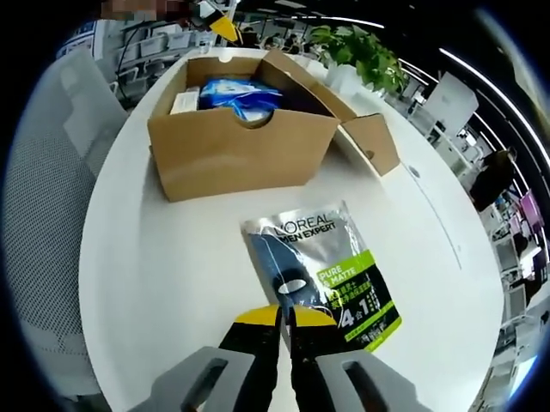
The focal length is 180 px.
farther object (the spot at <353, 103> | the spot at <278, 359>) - the spot at <353, 103>
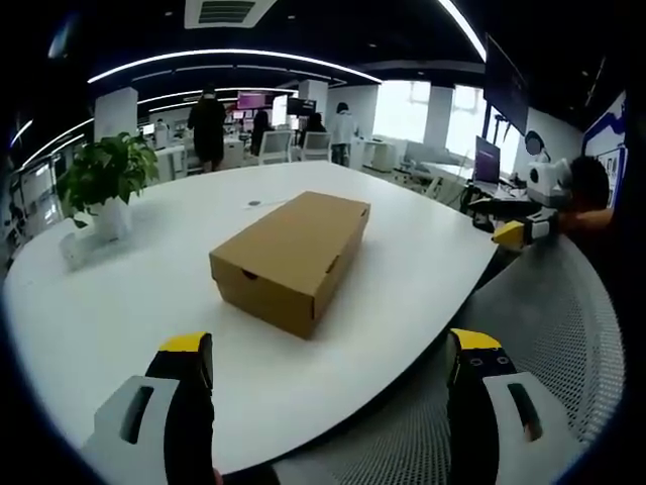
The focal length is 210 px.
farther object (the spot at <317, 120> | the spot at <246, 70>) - the spot at <246, 70>
